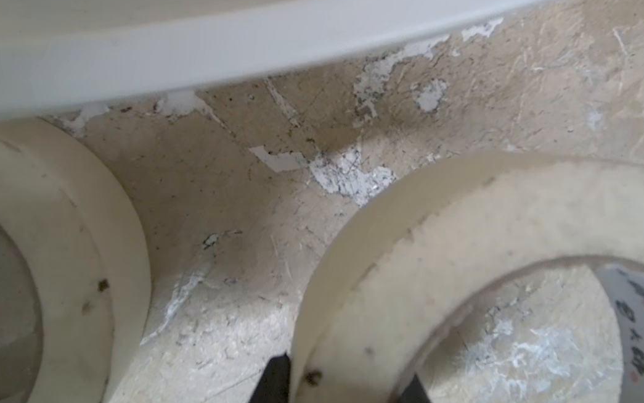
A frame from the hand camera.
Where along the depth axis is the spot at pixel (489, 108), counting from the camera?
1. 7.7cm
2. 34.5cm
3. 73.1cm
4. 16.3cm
4.
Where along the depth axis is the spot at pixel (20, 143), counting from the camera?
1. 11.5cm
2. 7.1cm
1.
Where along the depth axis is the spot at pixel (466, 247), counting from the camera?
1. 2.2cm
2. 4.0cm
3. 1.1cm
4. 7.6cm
4.
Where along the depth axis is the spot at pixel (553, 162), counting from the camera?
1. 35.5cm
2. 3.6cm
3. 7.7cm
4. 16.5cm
3.
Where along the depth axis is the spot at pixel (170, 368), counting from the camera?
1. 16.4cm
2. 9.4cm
1.
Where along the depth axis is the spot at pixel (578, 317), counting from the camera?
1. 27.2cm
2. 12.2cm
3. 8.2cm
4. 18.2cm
4.
